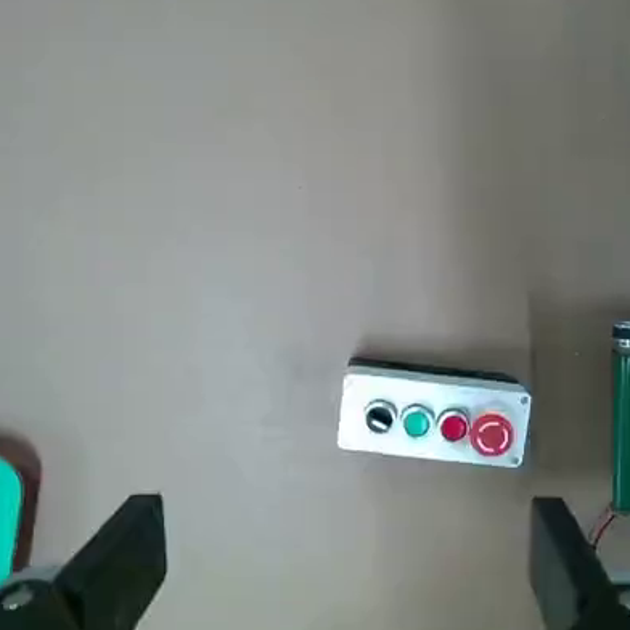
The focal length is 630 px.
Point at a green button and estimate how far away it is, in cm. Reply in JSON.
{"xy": [417, 420], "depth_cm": 55.4}
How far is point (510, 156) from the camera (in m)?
0.597
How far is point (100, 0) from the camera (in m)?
0.574
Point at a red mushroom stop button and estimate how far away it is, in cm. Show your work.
Pixel: (490, 436)
Opposite edges: (470, 434), (513, 434)
Size in the image = 513 − 470 = 43 px
Real size ≈ 3.8 cm
Distance from the camera = focal length × real size ÷ size in the image = 630 × 3.8 ÷ 43 = 55.7 cm
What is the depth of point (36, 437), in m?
0.632
